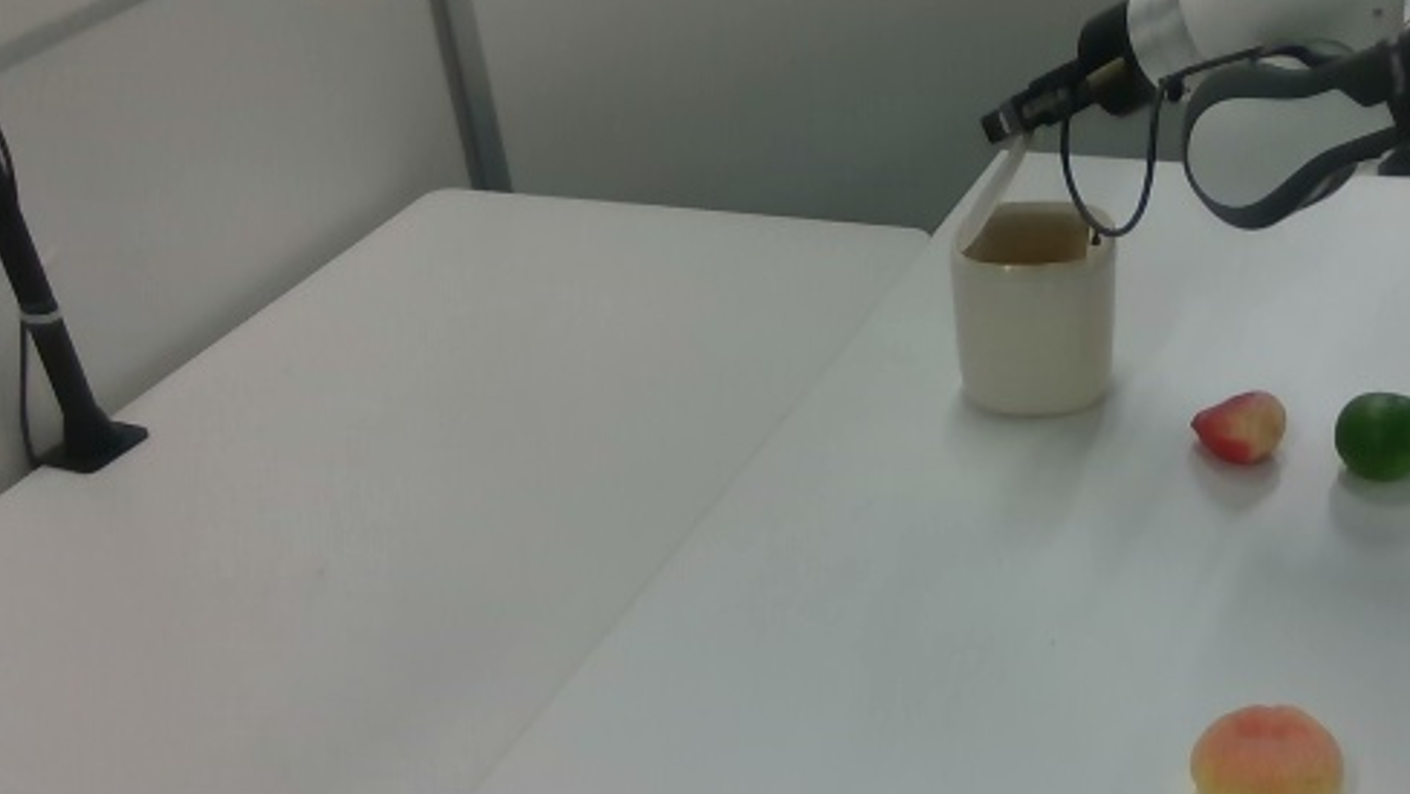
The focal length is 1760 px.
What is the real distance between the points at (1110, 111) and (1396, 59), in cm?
28.0
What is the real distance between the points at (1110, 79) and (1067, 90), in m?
0.040
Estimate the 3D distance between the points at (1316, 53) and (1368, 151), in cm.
10.9
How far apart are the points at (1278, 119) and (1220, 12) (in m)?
0.126
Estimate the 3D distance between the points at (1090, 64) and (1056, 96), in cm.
3.8
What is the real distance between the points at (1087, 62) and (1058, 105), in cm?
3.9
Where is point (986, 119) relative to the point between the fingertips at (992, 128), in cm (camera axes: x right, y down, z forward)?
-0.5, -0.4, -1.0
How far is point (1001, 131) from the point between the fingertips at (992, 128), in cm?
2.5
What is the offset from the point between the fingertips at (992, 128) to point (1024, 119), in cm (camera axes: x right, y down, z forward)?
1.8, 2.2, -10.1
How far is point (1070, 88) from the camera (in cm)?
126.5
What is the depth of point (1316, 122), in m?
1.063
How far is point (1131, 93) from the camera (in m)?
1.244
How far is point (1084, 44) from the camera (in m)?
1.249
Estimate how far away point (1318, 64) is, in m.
1.114
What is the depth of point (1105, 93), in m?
1.252
